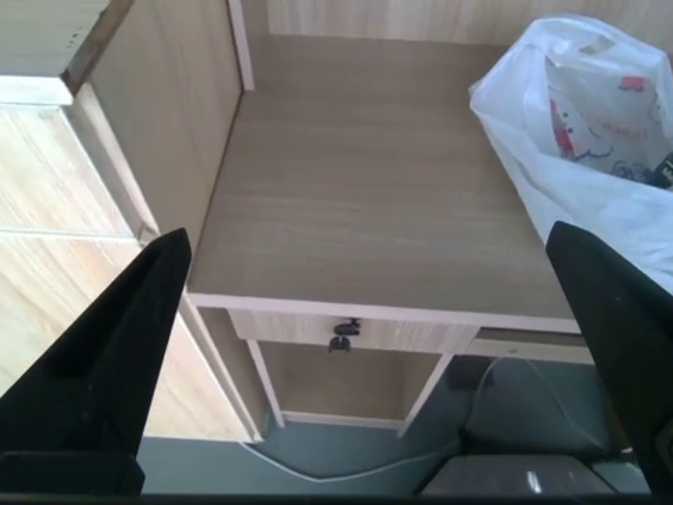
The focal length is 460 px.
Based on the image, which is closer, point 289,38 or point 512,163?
point 512,163

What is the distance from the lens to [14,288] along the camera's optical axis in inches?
18.16

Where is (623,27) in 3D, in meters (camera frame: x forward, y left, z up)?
(0.711, -0.421, 0.331)

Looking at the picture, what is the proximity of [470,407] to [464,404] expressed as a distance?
0.014 m

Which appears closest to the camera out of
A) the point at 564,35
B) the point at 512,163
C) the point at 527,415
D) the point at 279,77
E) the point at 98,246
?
the point at 98,246

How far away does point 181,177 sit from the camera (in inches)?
17.50

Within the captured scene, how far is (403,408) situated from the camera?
3.248ft

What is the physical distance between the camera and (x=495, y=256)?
0.515m

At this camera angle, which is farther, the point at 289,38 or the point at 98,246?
the point at 289,38

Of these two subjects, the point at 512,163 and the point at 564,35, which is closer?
the point at 512,163

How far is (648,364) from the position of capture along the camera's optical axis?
9.1cm

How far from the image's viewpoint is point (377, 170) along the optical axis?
0.581 metres

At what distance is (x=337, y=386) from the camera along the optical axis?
1.031 meters

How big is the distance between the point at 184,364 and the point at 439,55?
58.4 cm

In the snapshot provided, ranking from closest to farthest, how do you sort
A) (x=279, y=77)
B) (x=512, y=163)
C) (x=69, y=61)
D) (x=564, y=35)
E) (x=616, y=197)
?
1. (x=69, y=61)
2. (x=616, y=197)
3. (x=512, y=163)
4. (x=564, y=35)
5. (x=279, y=77)

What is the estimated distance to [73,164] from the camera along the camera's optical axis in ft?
1.016

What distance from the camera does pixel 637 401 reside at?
9.4 cm

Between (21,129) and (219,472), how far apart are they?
924 mm

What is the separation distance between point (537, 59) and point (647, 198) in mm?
243

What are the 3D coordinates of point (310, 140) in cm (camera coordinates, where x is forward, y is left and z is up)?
(60.6, 3.5, 14.1)

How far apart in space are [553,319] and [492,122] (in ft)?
0.719

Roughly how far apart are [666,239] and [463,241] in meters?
0.185

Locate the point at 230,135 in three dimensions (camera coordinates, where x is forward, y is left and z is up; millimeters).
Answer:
(606, 138, 150)
